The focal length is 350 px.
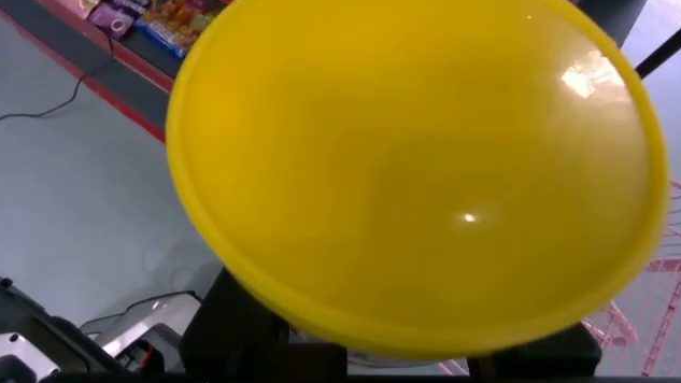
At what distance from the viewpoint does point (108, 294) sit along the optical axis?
3.659 feet

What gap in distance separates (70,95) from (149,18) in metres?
0.776

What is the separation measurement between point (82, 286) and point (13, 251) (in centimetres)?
27.5

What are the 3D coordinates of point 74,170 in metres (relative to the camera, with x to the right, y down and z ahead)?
(-0.934, -0.074, 1.231)

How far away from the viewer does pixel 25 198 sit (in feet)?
3.941

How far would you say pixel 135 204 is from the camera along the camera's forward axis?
117.7 centimetres

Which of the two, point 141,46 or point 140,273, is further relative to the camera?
point 140,273

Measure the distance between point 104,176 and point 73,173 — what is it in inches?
4.70

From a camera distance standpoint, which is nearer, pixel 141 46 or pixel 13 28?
pixel 141 46

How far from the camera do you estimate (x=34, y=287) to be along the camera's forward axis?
111.6cm

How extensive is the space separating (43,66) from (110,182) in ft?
2.028

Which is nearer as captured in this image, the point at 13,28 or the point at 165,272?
the point at 165,272

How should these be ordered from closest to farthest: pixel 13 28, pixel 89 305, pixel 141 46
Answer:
pixel 141 46 < pixel 89 305 < pixel 13 28

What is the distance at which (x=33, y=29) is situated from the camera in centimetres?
134.1

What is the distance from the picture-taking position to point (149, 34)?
81.8 centimetres

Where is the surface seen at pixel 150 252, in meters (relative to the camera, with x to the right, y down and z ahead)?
(-0.614, 0.197, 1.132)

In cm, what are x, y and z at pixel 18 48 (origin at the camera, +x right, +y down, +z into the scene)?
(-128.4, -57.1, 140.4)

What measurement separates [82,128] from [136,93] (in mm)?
259

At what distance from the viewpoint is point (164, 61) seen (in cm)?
80.0

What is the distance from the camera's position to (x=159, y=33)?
0.801 metres

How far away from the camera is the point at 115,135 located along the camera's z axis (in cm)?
126.1

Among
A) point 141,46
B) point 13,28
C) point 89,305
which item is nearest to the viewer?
point 141,46

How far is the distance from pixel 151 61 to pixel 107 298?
773mm
